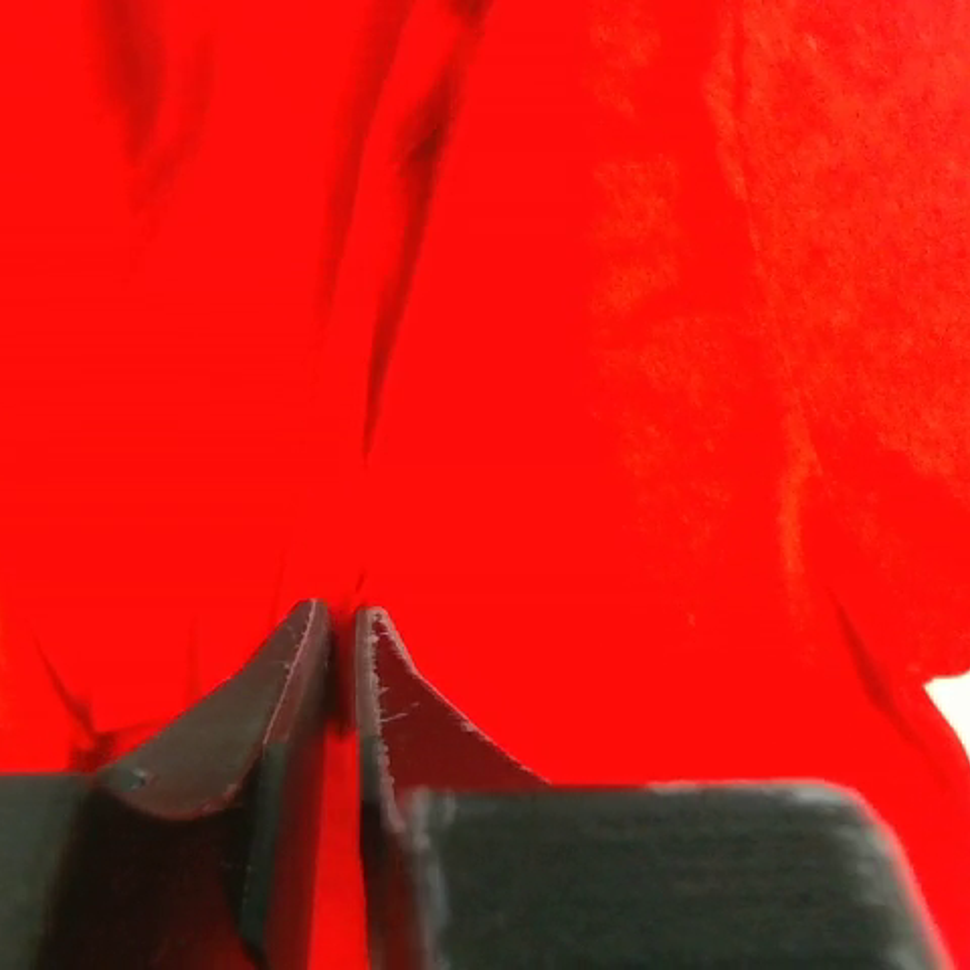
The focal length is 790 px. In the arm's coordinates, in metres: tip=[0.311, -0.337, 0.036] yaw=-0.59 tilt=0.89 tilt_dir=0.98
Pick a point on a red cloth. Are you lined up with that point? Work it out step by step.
Red cloth: at (566, 332)
Going straight down, the gripper lands at: (344, 612)
Offset right in the picture ≈ 0.049 m
Offset up in the picture ≈ 0.062 m
Picture right, in the arm's axes = (cos(yaw), sin(yaw)) = (cos(-0.59), sin(-0.59)) = (0.831, -0.556)
Picture up, in the arm's axes = (-sin(yaw), cos(yaw)) = (0.556, 0.831)
Move = offset right × picture right + offset up × picture up = 0.049 × (0.831, -0.556) + 0.062 × (0.556, 0.831) = (0.075, 0.024) m
Target = tip + move = (0.311, -0.337) + (0.075, 0.024) = (0.386, -0.313) m
Distance to move = √(0.075² + 0.024²) = 0.079 m
Lined up (within 0.02 m)? 0.079 ≥ 0.02, so no
